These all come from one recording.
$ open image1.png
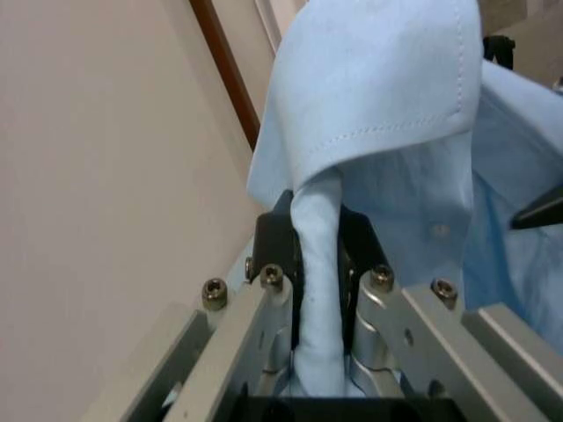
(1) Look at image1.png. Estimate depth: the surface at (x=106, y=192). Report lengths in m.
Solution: roughly 0.516 m
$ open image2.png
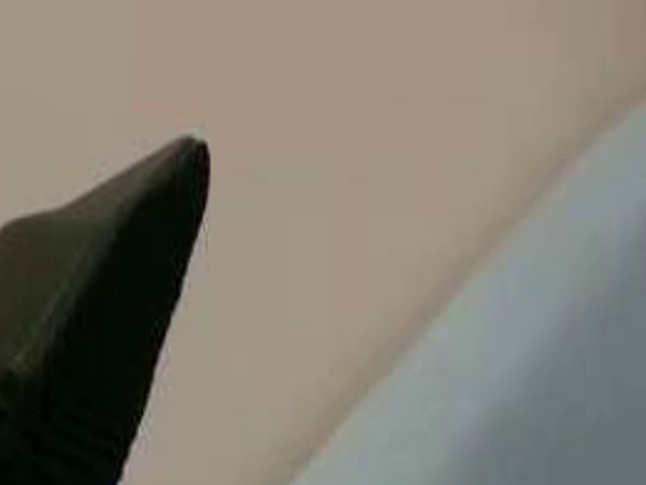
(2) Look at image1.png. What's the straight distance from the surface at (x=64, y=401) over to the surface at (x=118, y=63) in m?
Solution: roughly 0.460 m
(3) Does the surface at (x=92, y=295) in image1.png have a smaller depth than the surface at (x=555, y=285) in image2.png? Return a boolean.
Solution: true
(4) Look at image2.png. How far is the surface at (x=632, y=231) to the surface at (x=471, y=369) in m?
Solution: roughly 0.186 m
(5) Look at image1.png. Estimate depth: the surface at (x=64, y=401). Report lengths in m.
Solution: roughly 0.425 m
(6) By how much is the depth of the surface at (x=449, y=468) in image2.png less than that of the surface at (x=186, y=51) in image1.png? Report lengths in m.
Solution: 0.161 m
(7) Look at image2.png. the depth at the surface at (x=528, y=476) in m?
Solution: roughly 0.583 m
